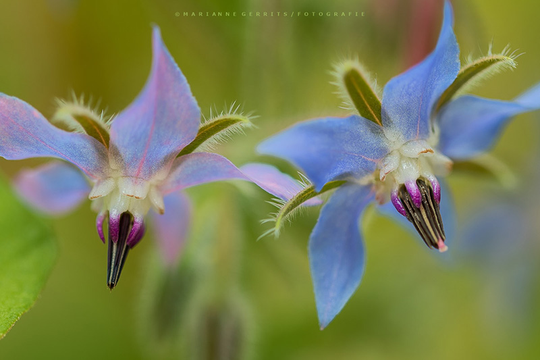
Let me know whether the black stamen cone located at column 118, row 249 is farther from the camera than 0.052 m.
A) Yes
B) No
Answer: A
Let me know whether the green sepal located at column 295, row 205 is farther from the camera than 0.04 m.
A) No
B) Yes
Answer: B
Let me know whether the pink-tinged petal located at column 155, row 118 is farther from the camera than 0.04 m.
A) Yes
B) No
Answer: A
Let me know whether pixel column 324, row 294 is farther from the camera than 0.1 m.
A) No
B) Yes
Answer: A
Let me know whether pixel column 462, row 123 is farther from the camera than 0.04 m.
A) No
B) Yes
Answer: B
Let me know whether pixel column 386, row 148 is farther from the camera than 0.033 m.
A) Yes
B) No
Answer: A
